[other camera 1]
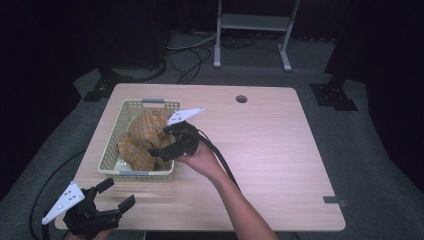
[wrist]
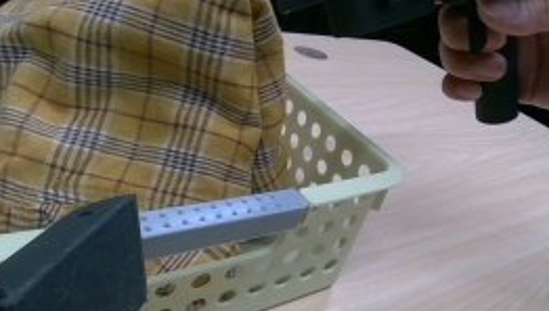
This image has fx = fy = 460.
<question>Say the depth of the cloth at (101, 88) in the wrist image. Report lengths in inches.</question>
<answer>8.4 inches.</answer>
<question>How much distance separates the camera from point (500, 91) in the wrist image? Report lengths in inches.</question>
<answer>9.7 inches.</answer>
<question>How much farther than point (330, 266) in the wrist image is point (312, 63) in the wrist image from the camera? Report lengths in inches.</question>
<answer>15.1 inches.</answer>
